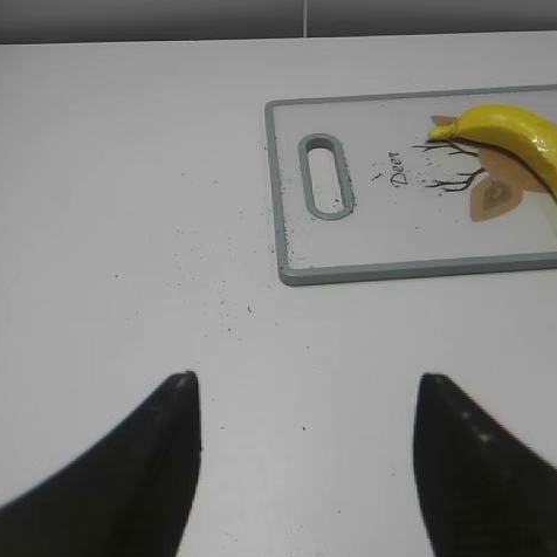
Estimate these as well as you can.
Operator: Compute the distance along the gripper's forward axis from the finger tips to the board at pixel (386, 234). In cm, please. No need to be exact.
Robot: 33 centimetres
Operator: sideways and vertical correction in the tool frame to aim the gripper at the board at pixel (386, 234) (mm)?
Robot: right 67 millimetres, then down 65 millimetres
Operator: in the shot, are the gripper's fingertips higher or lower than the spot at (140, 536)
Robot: higher
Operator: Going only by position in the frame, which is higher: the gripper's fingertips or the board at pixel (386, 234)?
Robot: the board at pixel (386, 234)
